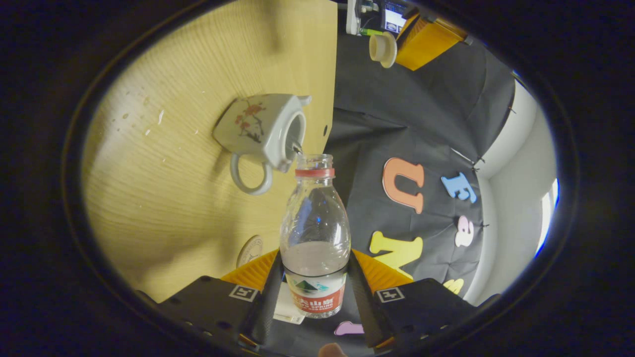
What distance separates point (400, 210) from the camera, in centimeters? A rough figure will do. 76
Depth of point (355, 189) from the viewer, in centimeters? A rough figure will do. 79
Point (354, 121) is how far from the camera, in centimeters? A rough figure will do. 101
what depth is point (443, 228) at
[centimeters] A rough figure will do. 73
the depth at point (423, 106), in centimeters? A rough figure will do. 69
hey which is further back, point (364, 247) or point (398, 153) point (398, 153)
